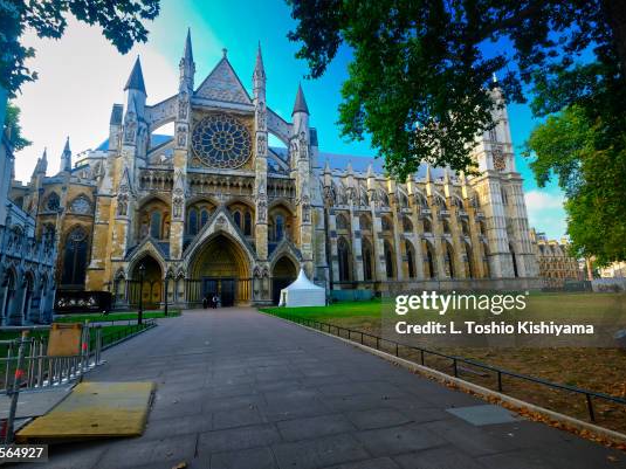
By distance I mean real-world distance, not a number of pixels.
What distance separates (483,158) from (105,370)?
57.1 meters

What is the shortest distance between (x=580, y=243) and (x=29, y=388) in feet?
111

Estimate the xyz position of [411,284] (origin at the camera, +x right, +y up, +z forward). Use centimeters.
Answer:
(1271, -651, 4156)

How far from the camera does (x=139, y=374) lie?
6.40 meters

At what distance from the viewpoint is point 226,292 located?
100 feet

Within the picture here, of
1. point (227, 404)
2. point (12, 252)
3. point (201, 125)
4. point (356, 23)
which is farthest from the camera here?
point (201, 125)

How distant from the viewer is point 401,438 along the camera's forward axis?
3.40 metres

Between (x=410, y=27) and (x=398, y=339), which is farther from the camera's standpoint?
(x=398, y=339)

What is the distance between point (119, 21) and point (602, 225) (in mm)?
27175

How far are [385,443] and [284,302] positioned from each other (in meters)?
24.0

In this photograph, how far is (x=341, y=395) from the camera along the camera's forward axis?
15.8 ft

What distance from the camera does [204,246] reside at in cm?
2875

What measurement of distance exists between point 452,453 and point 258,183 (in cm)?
2963

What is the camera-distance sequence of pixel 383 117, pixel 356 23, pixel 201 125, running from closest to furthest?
pixel 356 23 → pixel 383 117 → pixel 201 125

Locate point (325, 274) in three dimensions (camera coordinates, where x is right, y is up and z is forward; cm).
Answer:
(129, -397, 3220)

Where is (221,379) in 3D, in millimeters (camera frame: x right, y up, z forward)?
(-1655, -2632, 5873)

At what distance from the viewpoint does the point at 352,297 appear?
117ft

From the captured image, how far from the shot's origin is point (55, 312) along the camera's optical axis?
2297cm

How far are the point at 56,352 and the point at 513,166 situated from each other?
62.4 m

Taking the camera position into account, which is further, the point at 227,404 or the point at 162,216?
the point at 162,216

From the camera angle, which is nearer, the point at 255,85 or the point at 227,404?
the point at 227,404

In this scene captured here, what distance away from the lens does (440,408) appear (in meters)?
4.22

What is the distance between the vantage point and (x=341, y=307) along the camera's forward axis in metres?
25.0
